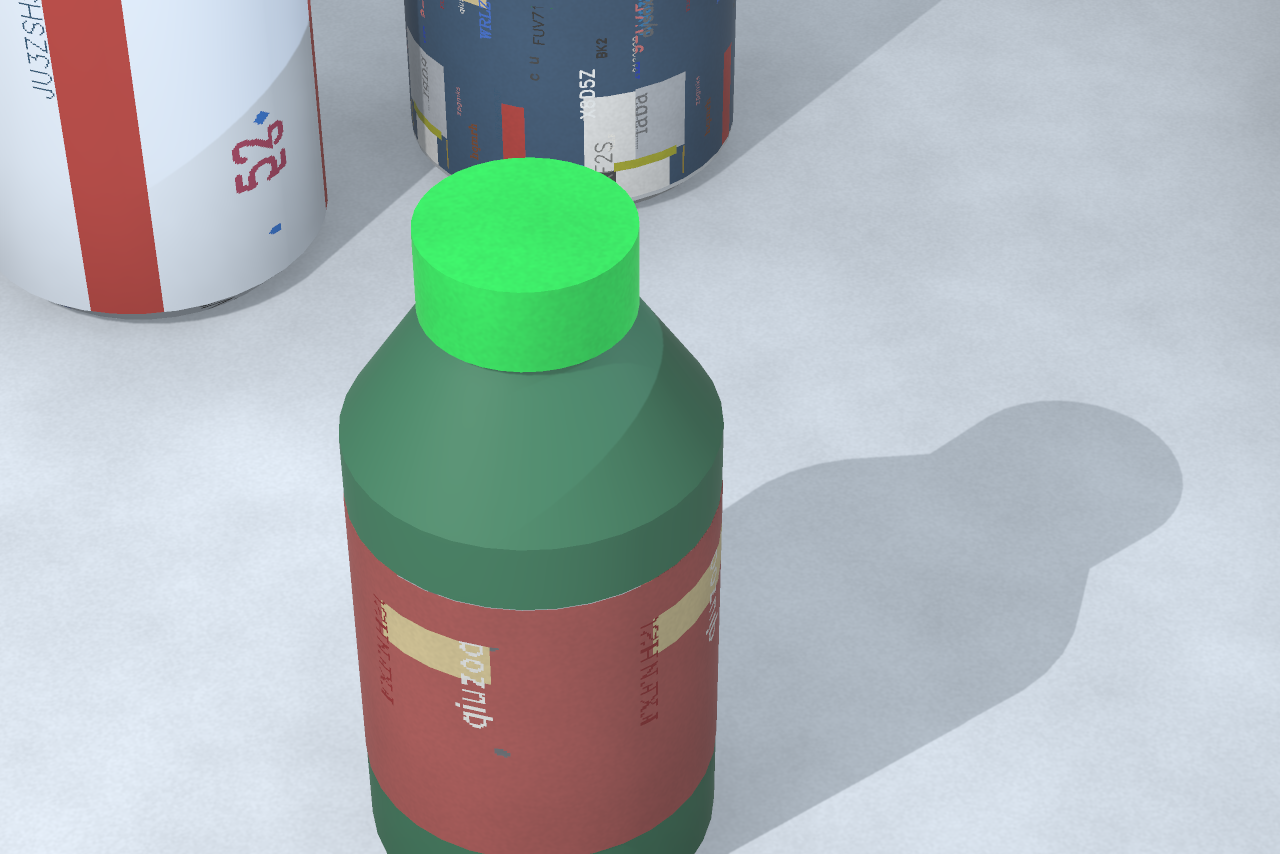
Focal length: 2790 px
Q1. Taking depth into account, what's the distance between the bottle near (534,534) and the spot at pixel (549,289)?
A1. 3.4 centimeters

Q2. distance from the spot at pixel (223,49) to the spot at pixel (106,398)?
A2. 6.9 centimeters

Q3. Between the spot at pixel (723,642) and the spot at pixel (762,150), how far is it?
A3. 14.3 centimeters

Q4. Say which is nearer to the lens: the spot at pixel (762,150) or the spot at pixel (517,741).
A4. the spot at pixel (517,741)

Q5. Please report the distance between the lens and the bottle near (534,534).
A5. 36.7 centimeters

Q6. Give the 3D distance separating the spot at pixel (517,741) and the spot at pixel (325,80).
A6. 23.7 centimeters

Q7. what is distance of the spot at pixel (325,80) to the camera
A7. 59.1 centimeters

